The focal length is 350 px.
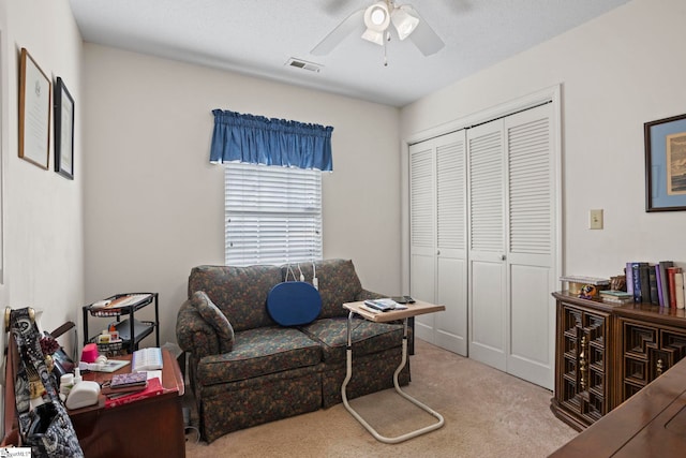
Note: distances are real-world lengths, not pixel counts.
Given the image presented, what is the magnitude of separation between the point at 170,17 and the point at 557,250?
318cm

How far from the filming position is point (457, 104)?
3.45 m

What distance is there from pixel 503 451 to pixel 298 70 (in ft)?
10.5

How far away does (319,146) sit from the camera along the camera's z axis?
11.8 ft

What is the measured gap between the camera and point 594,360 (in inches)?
84.0

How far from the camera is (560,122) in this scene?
262 centimetres

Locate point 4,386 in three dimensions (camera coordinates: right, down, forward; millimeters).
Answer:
(-1036, 483, 1087)

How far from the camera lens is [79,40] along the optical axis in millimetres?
2549

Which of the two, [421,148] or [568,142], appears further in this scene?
[421,148]

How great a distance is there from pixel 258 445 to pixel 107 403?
1.00 m

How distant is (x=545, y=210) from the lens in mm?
2760

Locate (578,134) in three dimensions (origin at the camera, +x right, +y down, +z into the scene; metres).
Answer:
(1.68, -0.67, 2.53)

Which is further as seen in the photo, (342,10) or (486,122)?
(486,122)

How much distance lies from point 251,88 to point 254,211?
1.15 metres

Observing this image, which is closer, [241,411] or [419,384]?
[241,411]

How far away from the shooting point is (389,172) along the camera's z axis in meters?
4.11

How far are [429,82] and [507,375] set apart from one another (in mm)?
2756

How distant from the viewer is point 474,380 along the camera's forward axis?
2.90 m

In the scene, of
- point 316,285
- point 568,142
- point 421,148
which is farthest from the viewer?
point 421,148

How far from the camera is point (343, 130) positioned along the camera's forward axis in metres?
3.81

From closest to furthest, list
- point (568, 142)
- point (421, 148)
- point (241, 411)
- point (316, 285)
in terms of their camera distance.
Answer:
point (241, 411), point (568, 142), point (316, 285), point (421, 148)

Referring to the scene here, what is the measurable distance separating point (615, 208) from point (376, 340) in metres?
1.84

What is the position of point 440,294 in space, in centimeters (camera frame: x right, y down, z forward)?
(101, 68, 371)
